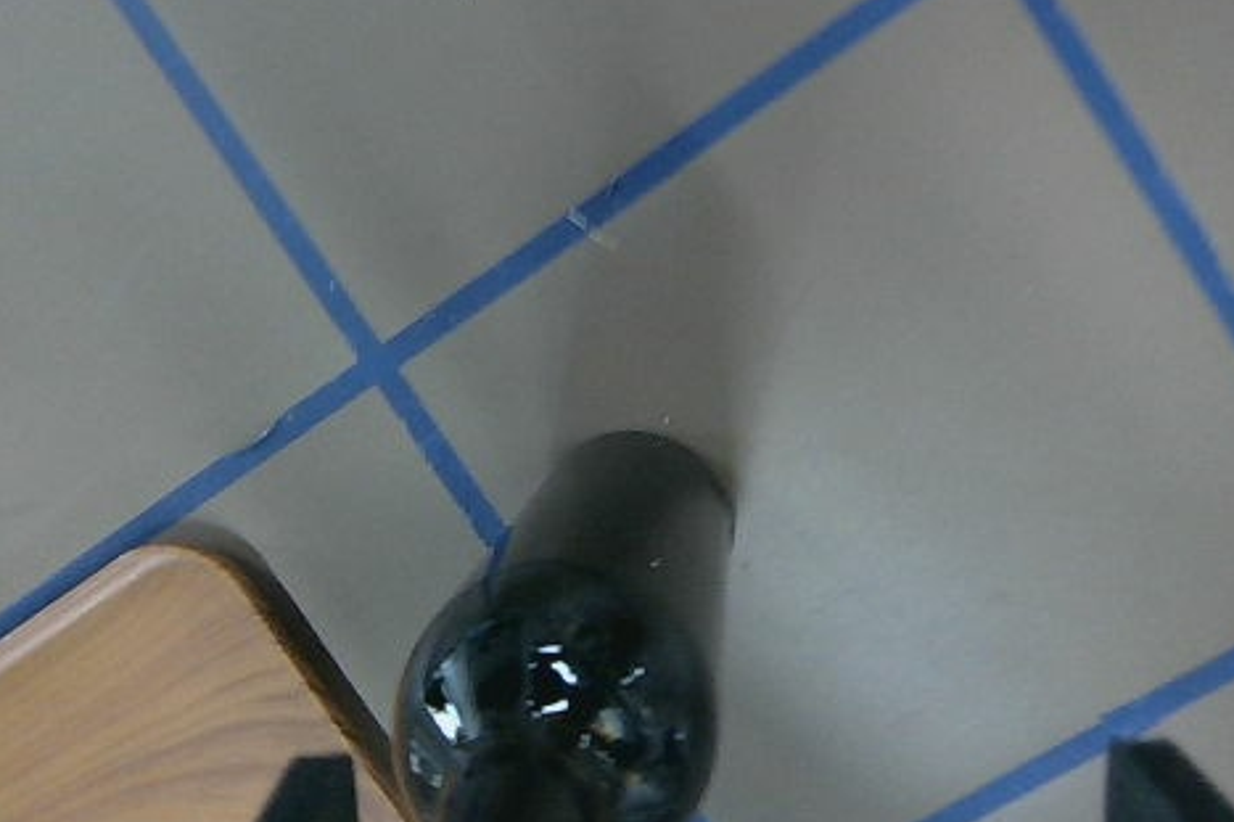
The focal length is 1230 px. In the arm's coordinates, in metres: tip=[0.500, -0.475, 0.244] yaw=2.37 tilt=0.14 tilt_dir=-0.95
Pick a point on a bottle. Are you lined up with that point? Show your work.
Bottle: pixel (553, 744)
Spot straight below the gripper: (773, 428)
Error right in the picture ~ -0.038 m
Error up in the picture ~ -0.031 m
Picture right, in the arm's axes = (cos(yaw), sin(yaw)) = (cos(2.37), sin(2.37)) = (-0.717, 0.697)
Picture up, in the arm's axes = (-sin(yaw), cos(yaw)) = (-0.697, -0.717)
Move = error right * picture right + error up * picture up = -0.038 * (-0.717, 0.697) + (-0.031) * (-0.697, -0.717) = (0.049, -0.004) m
Target = tip + move = (0.500, -0.475) + (0.049, -0.004) = (0.549, -0.479) m
Length of the move = sqrt(0.049**2 + (-0.004)**2) = 0.049 m
Lined up (within 0.02 m)? 0.049 >= 0.02, so no
